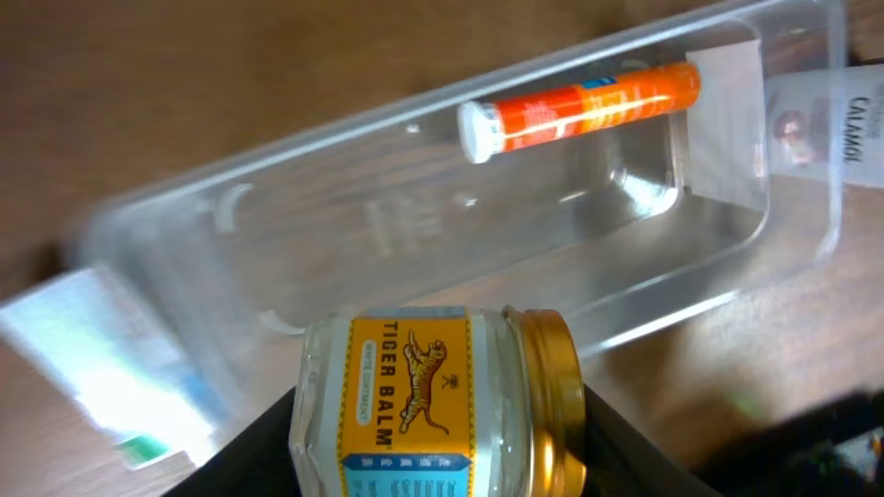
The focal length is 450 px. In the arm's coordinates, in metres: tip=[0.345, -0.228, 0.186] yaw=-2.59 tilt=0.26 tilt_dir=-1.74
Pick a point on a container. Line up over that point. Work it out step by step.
Container: at (439, 402)
Where the gripper would land: (389, 223)
Gap right in the picture ≈ -0.004 m
Gap up in the picture ≈ 0.015 m, ignoring height (the point only appears below the landing spot because of the viewpoint)
Picture right, in the arm's axes = (cos(yaw), sin(yaw)) = (cos(-2.59), sin(-2.59)) = (-0.852, -0.524)
Picture up, in the arm's axes = (-sin(yaw), cos(yaw)) = (0.524, -0.852)
Move = gap right × picture right + gap up × picture up = -0.004 × (-0.852, -0.524) + 0.015 × (0.524, -0.852) = (0.011, -0.011) m
Target = tip + move = (0.345, -0.228) + (0.011, -0.011) = (0.356, -0.239) m
Length of the move = √(0.011² + (-0.011)²) = 0.016 m
Lined up before the move (within 0.02 m)? 0.016 < 0.02, so yes
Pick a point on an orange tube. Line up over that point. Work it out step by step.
Orange tube: at (511, 124)
Where the gripper would land: (389, 223)
Gap right in the picture ≈ 0.064 m
Gap up in the picture ≈ 0.060 m
Picture right, in the arm's axes = (cos(yaw), sin(yaw)) = (cos(-2.59), sin(-2.59)) = (-0.852, -0.524)
Picture up, in the arm's axes = (-sin(yaw), cos(yaw)) = (0.524, -0.852)
Move = gap right × picture right + gap up × picture up = 0.064 × (-0.852, -0.524) + 0.060 × (0.524, -0.852) = (-0.023, -0.085) m
Target = tip + move = (0.345, -0.228) + (-0.023, -0.085) = (0.322, -0.313) m
Length of the move = √((-0.023)² + (-0.085)²) = 0.088 m
Lined up before the move (within 0.02 m)? 0.088 ≥ 0.02, so no
